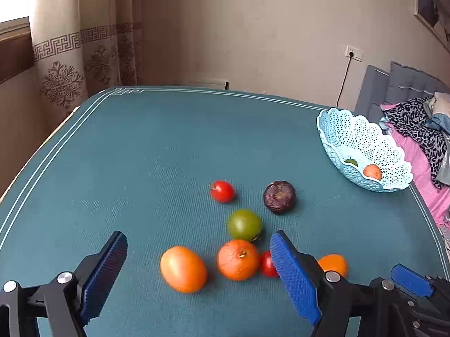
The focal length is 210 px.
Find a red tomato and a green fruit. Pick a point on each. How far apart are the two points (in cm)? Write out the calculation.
Red tomato: at (222, 191), depth ~ 24.5 cm
Green fruit: at (243, 224), depth ~ 20.4 cm
Gap in the image plane ~ 3.5 cm
Depth gap = 24.5 - 20.4 = 4.1 cm
Distance = sqrt(gap in the image plane**2 + depth gap**2) = sqrt(3.5**2 + 4.1**2) = 5.4 cm
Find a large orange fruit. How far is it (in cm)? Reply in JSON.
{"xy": [183, 273], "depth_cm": 16.5}
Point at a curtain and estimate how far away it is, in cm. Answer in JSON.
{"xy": [88, 30], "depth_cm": 51.5}
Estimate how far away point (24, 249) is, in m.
0.182
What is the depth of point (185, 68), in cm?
132.9
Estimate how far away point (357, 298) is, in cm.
5.7
